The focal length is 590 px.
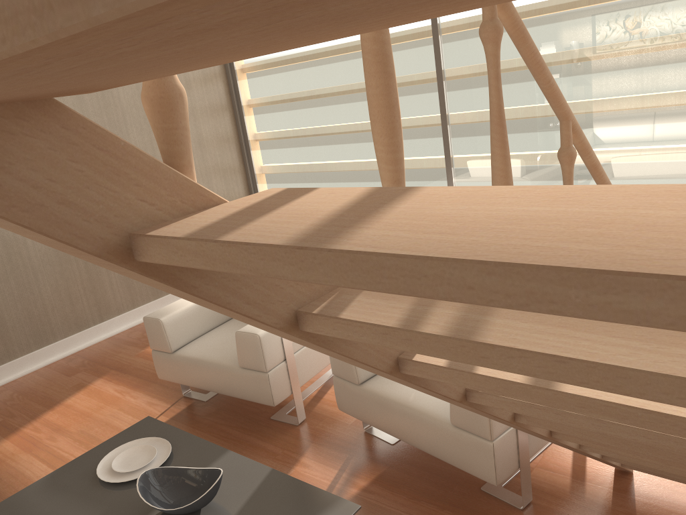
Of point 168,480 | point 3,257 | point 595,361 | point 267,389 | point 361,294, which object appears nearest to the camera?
point 595,361

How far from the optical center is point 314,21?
0.25m

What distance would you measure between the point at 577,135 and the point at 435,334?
1.24 m

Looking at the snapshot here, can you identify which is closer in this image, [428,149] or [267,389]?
[267,389]

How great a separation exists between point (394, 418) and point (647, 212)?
7.09 ft

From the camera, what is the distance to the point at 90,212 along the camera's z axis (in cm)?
58

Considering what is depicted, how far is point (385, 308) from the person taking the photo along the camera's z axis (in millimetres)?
765

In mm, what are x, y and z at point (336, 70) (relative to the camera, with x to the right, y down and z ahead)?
(-50, -1479, 4711)

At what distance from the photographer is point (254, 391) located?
293 centimetres

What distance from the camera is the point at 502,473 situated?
2.13 m

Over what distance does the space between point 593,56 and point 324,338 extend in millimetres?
3290

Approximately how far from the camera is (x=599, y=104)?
11.6 feet

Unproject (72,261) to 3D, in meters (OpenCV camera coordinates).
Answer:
(-2.04, 0.03, 4.49)

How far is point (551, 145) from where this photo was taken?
3.80 m

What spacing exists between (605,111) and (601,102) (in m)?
0.06

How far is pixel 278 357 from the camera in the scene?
114 inches

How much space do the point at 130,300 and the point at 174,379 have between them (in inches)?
70.9

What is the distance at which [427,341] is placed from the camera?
2.22ft

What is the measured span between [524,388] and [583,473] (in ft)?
5.97

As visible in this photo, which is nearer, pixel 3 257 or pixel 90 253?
pixel 90 253

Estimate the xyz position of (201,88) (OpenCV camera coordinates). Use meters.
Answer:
(-1.25, -1.50, 5.28)

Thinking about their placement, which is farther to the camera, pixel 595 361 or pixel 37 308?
pixel 37 308

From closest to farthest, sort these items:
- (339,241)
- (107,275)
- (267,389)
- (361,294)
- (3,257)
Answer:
(339,241), (361,294), (267,389), (3,257), (107,275)
